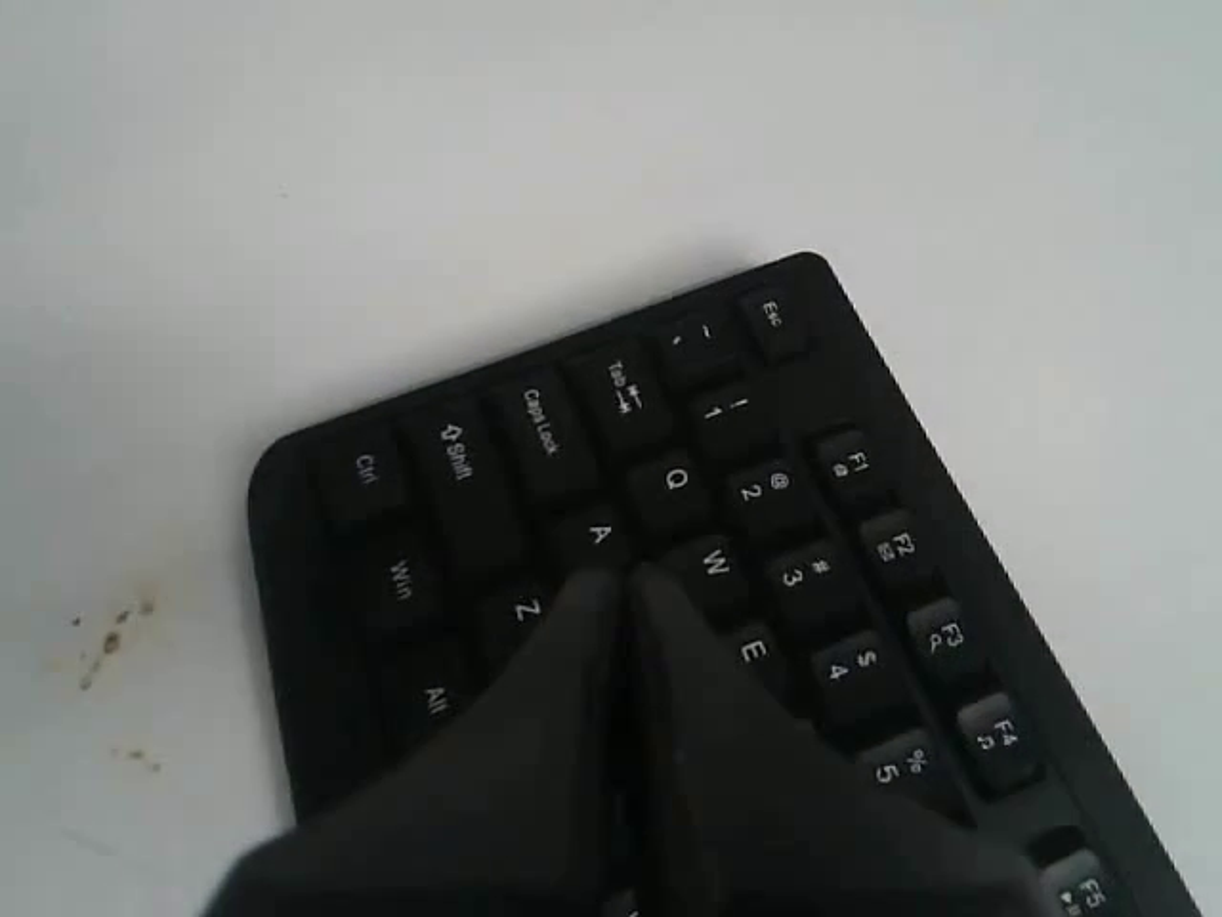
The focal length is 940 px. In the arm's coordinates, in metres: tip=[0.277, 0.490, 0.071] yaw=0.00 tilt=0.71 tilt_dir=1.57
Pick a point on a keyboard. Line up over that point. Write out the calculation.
Keyboard: at (722, 434)
Spot straight below the gripper: (606, 717)
Gap right in the picture ≈ 0.023 m
Gap up in the picture ≈ 0.057 m
Picture right, in the arm's axes = (cos(yaw), sin(yaw)) = (cos(0.00), sin(0.00)) = (1.000, 0.000)
Picture up, in the arm's axes = (-sin(yaw), cos(yaw)) = (0.000, 1.000)
Move = gap right × picture right + gap up × picture up = 0.023 × (1.000, 0.000) + 0.057 × (0.000, 1.000) = (0.023, 0.057) m
Target = tip + move = (0.277, 0.490) + (0.023, 0.057) = (0.300, 0.547) m
Length of the move = √(0.023² + 0.057²) = 0.061 m
Already lined up (within 0.02 m)? 0.061 ≥ 0.02, so no
